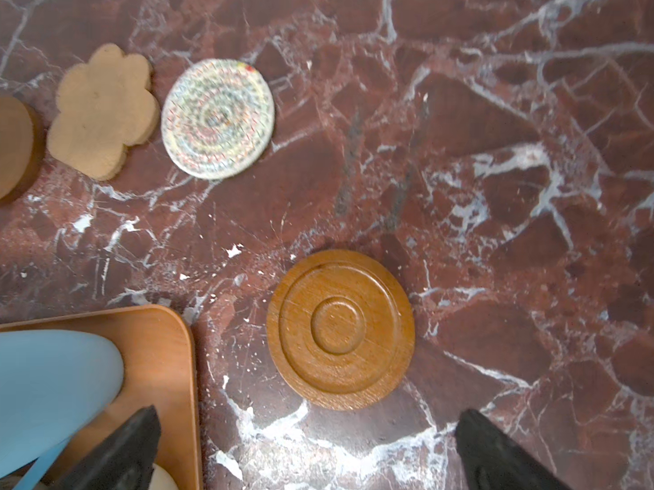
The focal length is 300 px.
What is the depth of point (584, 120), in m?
0.22
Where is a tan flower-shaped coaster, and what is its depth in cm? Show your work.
Pixel: (108, 107)
Opposite edges: (74, 167), (135, 54)
Size in pixels = √((135 - 74)² + (167 - 54)²) = 128 px
True size ≈ 11.8 cm
Distance = focal length × true size / size in pixels = 300 × 11.8 / 128 = 27.7 cm
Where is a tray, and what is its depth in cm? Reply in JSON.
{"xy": [150, 334], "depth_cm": 25.8}
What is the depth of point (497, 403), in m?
0.21
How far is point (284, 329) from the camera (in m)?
0.23
